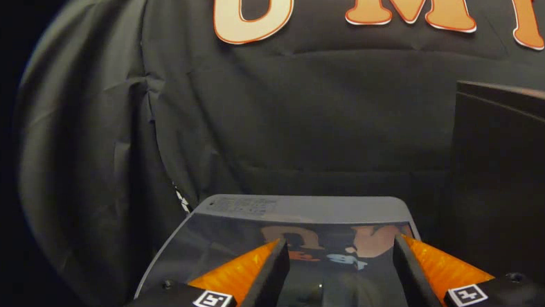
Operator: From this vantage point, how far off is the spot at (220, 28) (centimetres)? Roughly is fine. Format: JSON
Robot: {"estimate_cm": 62}
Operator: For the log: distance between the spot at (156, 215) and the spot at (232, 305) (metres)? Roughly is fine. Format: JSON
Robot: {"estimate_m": 0.85}
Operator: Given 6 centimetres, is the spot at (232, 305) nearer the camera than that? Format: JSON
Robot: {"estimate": false}
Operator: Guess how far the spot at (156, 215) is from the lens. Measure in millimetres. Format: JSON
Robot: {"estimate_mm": 771}
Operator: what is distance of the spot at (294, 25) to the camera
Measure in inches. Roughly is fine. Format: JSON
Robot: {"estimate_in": 21}
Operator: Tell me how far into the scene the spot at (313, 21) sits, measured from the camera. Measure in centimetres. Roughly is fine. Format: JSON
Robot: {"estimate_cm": 50}
